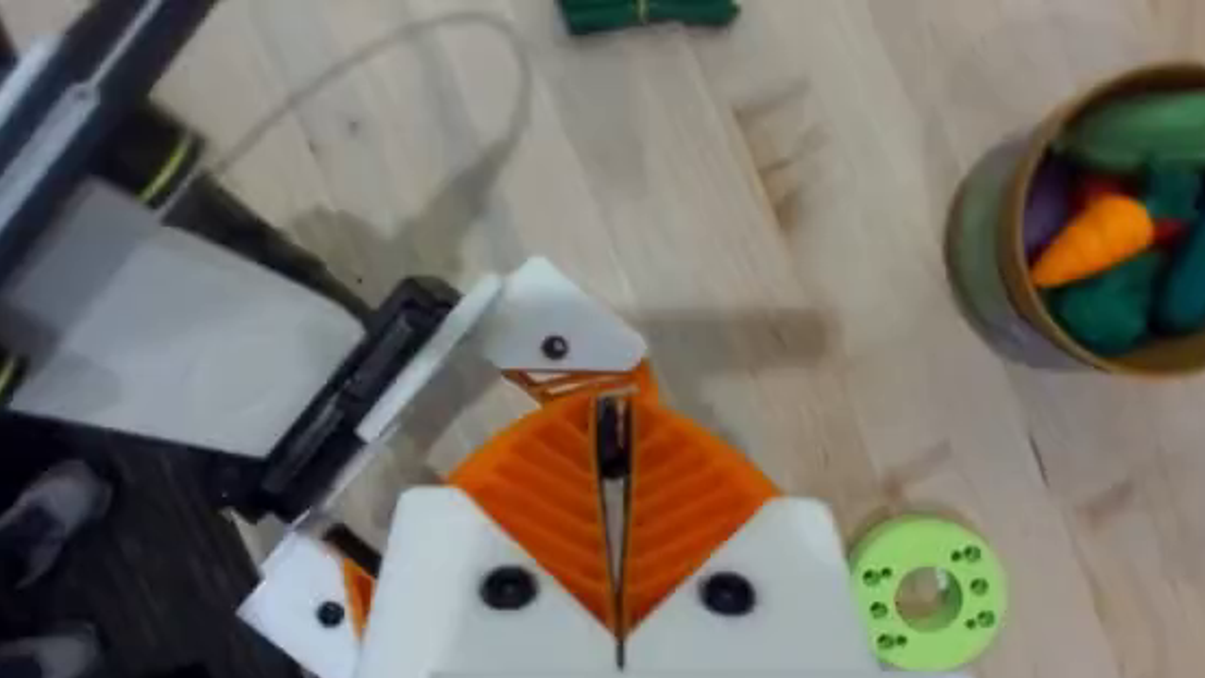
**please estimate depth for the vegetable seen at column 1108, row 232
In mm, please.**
360 millimetres

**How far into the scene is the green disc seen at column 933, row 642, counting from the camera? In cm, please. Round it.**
45 centimetres

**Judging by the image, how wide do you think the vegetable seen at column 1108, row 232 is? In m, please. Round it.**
0.03 metres

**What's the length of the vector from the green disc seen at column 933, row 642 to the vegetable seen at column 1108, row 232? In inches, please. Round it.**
9 inches

